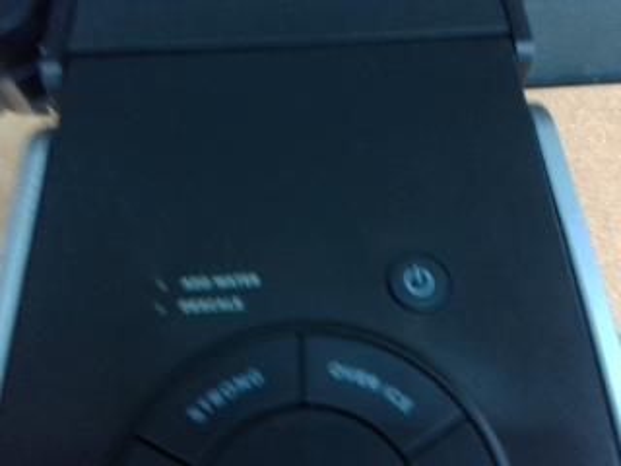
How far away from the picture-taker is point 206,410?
0.339ft

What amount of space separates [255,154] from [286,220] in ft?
0.059

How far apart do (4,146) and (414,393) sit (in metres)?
0.487

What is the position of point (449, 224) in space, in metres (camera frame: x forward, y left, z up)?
(0.122, -0.026, 0.002)

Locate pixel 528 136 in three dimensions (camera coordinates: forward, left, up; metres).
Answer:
(0.133, -0.046, 0.021)

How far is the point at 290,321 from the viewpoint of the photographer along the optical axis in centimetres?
11.2

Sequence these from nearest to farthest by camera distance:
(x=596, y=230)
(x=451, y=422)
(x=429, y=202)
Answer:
(x=451, y=422)
(x=429, y=202)
(x=596, y=230)

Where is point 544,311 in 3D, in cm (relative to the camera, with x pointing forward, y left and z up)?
(11.3, -4.2, -1.5)

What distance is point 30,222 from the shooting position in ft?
0.402

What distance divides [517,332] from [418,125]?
0.050m

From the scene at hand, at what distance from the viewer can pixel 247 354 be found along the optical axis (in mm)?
108

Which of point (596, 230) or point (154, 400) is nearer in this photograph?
point (154, 400)

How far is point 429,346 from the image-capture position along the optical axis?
11.0 cm

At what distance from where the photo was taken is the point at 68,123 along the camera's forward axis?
13.4cm

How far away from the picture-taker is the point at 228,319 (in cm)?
11.2

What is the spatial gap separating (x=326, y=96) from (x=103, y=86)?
52mm

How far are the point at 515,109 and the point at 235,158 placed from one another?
0.210 feet

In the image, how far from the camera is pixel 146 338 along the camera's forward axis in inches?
4.35

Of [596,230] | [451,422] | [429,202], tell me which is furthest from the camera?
[596,230]

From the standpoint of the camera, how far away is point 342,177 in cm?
12.7

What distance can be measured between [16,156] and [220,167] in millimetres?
428

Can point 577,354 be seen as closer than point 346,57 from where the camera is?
Yes

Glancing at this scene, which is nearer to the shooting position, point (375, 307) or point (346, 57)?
point (375, 307)
